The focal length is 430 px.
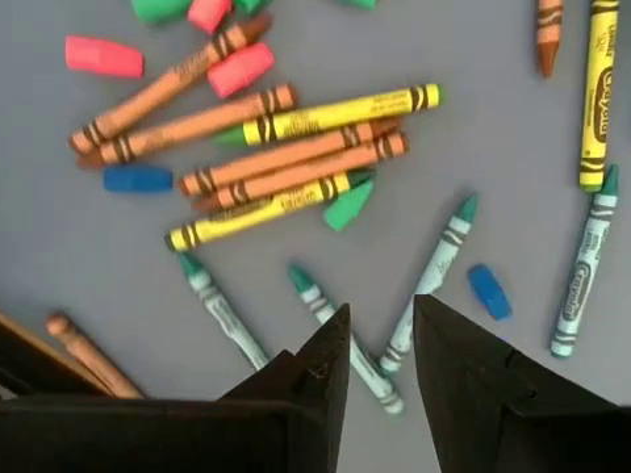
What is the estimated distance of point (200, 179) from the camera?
17.2cm

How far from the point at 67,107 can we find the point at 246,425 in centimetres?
17.8

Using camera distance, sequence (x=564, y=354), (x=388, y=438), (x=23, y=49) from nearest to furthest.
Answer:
(x=23, y=49) < (x=564, y=354) < (x=388, y=438)

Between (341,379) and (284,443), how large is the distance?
4.0cm

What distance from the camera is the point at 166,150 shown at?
17.6cm

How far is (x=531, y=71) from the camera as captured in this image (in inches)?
6.66

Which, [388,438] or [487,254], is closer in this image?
[487,254]

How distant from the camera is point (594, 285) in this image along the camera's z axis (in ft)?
0.643

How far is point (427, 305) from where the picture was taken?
0.317 feet

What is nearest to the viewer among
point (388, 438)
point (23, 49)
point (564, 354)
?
point (23, 49)

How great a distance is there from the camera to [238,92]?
0.171 m

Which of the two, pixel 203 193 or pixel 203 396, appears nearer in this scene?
pixel 203 193

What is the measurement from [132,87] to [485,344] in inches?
6.31

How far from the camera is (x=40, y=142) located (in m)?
0.176

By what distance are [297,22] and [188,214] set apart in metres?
0.089

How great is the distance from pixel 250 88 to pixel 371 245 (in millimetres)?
83

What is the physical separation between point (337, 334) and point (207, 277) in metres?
0.118

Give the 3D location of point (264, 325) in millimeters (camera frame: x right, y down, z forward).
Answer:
(-24, 42, 200)

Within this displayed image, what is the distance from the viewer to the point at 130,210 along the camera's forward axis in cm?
18.4

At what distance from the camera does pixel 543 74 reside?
0.548ft

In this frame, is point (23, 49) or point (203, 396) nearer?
point (23, 49)

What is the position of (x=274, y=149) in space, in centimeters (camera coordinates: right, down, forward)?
(-1.7, -3.6, 17.6)

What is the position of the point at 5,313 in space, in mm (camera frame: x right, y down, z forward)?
(-141, 35, 196)
